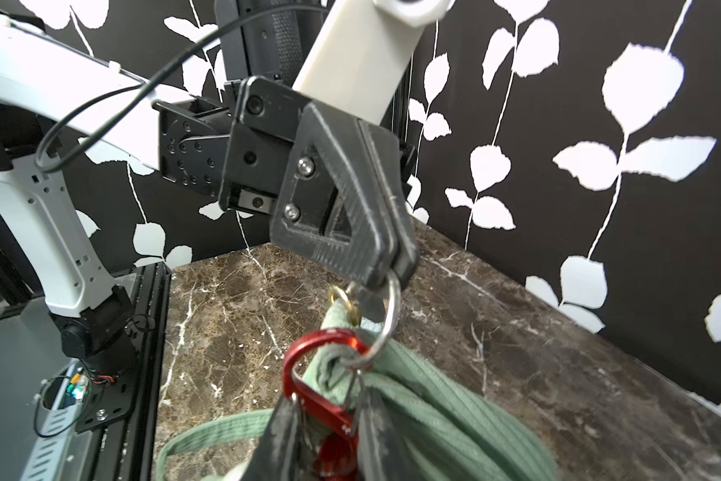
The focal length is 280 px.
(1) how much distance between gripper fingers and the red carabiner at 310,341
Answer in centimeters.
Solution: 1.9 cm
